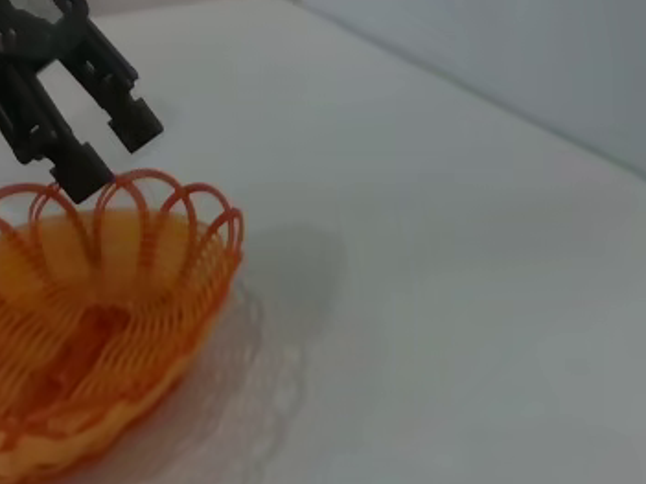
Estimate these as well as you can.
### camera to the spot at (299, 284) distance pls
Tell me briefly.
I'd say 45.6 cm.

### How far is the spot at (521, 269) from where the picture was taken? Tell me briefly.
About 47.2 cm.

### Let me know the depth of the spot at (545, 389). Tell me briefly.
Roughly 39.8 cm from the viewpoint.

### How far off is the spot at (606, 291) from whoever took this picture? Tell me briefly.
Estimated at 45.9 cm.

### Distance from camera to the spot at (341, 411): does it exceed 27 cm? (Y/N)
Y

